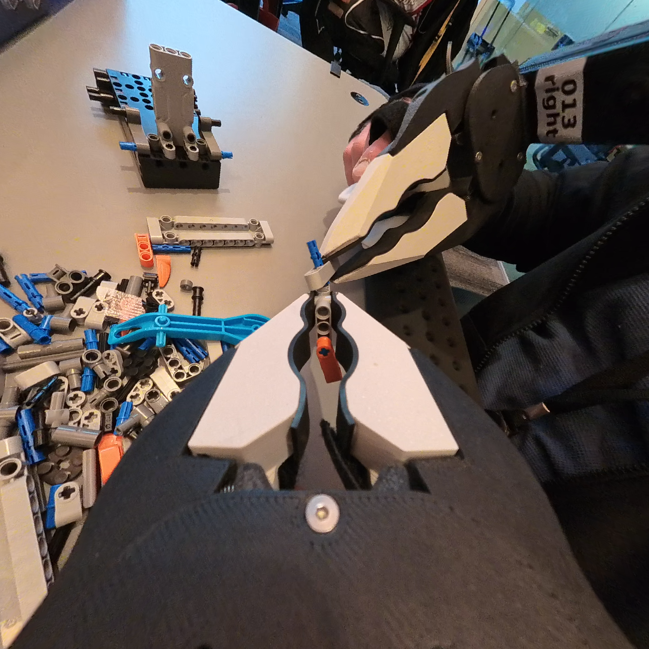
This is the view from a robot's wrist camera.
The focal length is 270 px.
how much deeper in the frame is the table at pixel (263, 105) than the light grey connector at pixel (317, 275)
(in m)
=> ~0.189 metres
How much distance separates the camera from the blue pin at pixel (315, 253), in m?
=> ~0.143 metres
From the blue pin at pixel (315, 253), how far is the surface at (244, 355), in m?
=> ~0.073 metres
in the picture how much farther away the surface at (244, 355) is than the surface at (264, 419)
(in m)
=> ~0.021 metres
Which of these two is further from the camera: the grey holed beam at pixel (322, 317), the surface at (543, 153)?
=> the surface at (543, 153)
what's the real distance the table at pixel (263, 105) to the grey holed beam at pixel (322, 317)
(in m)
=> ~0.340 metres
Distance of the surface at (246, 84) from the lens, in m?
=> ~0.338 metres
